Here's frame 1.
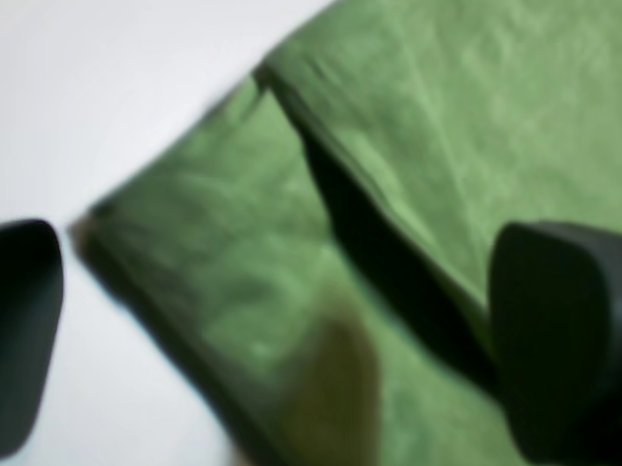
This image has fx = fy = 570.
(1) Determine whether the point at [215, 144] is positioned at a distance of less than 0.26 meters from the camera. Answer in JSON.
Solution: {"result": true}
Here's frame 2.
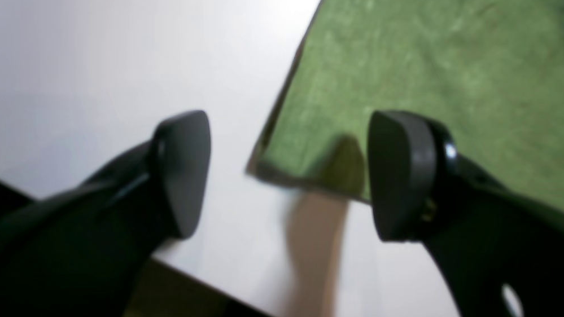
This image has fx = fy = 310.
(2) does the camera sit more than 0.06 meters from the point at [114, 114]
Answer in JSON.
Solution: {"result": true}
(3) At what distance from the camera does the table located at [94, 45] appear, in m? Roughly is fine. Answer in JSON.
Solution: {"result_m": 0.11}
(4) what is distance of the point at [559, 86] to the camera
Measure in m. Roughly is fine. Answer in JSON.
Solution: {"result_m": 0.16}
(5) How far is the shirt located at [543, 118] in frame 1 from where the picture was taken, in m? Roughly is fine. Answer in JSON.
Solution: {"result_m": 0.21}
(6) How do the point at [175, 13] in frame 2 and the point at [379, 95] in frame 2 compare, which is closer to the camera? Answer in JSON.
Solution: {"result": "point at [175, 13] in frame 2"}
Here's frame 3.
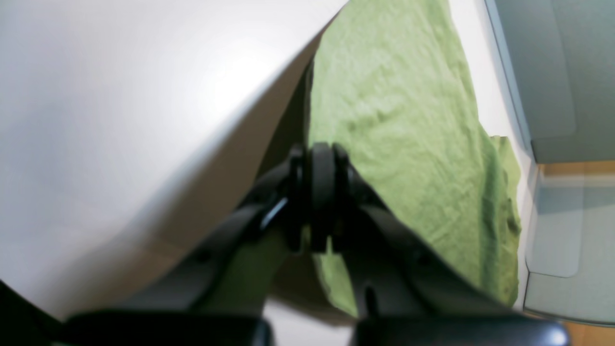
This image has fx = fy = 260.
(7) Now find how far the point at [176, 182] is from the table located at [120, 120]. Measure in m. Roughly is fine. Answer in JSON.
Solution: {"result_m": 0.04}
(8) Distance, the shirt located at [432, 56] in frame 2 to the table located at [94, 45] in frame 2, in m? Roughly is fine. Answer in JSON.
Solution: {"result_m": 0.14}
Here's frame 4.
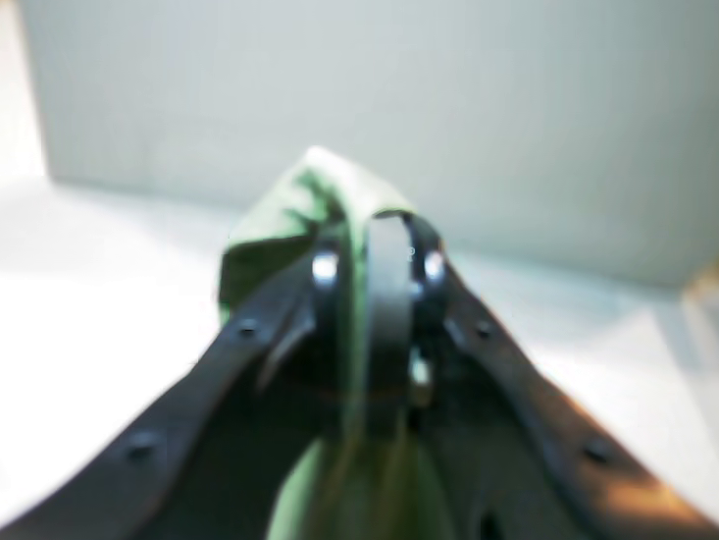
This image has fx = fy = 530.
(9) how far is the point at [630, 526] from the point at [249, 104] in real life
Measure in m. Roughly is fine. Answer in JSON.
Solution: {"result_m": 0.47}
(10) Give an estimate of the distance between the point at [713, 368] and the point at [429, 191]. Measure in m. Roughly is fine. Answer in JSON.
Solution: {"result_m": 0.38}
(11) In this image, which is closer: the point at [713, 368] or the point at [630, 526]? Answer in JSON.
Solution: {"result": "point at [630, 526]"}
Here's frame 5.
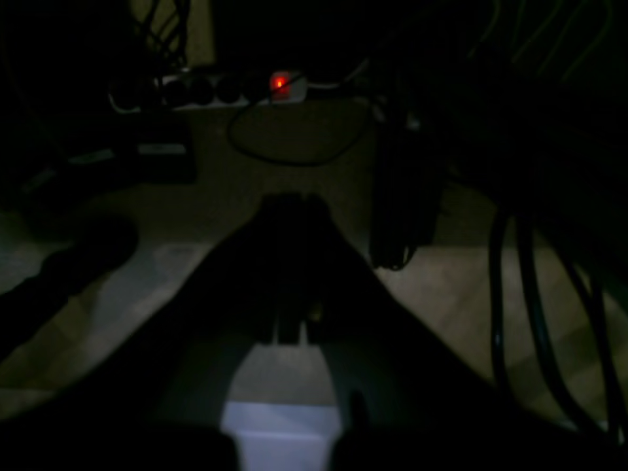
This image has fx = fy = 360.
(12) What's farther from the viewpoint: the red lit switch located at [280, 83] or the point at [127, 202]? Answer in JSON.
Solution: {"result": "point at [127, 202]"}
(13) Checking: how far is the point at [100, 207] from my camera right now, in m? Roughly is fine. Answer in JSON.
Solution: {"result_m": 0.78}
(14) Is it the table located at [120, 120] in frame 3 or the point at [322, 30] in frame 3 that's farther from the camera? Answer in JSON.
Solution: {"result": "point at [322, 30] in frame 3"}
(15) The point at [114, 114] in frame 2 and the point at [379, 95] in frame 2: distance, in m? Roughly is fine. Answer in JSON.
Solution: {"result_m": 0.11}
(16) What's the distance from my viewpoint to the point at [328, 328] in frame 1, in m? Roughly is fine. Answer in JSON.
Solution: {"result_m": 0.15}
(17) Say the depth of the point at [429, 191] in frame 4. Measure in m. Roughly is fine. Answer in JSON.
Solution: {"result_m": 0.54}
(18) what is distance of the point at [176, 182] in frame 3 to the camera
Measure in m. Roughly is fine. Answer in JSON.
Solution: {"result_m": 0.15}
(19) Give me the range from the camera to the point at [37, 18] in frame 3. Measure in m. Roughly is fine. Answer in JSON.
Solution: {"result_m": 0.12}
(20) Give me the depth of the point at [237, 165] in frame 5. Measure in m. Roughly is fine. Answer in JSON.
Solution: {"result_m": 0.72}
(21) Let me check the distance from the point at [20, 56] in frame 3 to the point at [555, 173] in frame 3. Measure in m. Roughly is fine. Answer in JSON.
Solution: {"result_m": 1.08}
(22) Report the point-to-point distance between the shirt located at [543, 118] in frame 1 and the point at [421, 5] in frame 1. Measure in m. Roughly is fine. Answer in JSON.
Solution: {"result_m": 0.06}
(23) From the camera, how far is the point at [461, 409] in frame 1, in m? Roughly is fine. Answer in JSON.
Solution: {"result_m": 0.16}
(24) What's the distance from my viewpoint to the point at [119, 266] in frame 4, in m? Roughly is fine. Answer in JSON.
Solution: {"result_m": 0.49}
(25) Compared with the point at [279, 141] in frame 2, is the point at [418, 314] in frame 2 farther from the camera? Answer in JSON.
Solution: {"result": true}
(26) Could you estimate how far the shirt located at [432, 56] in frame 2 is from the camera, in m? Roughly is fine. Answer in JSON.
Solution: {"result_m": 0.14}
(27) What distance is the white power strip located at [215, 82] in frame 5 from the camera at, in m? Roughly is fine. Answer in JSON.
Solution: {"result_m": 0.54}
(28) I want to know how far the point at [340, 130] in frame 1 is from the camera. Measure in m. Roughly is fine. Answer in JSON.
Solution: {"result_m": 0.15}
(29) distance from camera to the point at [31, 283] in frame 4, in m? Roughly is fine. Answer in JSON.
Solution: {"result_m": 0.46}
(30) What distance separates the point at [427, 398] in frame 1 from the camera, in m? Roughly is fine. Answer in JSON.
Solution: {"result_m": 0.15}
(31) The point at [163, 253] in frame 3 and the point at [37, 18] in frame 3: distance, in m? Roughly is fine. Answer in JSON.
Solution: {"result_m": 0.13}
